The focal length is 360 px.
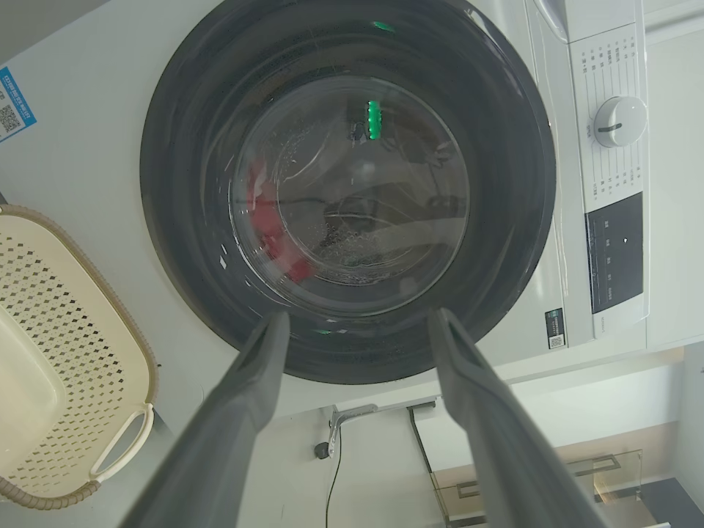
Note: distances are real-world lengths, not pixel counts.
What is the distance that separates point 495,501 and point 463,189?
39.6cm

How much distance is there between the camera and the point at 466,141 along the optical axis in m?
0.398

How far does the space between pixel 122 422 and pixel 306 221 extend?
0.322 metres

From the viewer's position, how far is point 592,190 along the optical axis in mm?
414

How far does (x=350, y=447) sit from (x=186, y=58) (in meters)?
1.544

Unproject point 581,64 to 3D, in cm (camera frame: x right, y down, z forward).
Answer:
(23.6, -20.5, 36.1)

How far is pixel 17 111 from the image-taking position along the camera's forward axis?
39.8 cm

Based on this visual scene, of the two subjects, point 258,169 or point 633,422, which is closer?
point 258,169

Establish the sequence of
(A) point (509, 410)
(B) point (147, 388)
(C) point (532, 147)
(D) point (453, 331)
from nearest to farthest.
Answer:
(A) point (509, 410) < (D) point (453, 331) < (C) point (532, 147) < (B) point (147, 388)

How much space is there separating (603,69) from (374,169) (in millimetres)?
262

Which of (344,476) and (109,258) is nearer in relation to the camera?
(109,258)

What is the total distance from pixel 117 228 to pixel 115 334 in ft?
0.432

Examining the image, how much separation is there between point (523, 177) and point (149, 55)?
417 mm

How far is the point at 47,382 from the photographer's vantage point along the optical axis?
0.445m

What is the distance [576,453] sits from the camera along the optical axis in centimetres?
308.1

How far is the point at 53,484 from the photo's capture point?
34.3cm

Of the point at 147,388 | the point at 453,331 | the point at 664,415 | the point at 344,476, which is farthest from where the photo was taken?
the point at 664,415

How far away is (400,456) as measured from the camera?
2.295 meters

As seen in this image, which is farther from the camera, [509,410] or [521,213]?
[521,213]

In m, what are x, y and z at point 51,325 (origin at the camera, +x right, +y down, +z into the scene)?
(-0.369, 0.076, 0.435)

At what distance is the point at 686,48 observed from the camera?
815mm

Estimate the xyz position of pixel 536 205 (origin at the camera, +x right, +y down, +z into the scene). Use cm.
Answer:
(19.8, -6.2, 38.7)

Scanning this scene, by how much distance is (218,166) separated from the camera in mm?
402
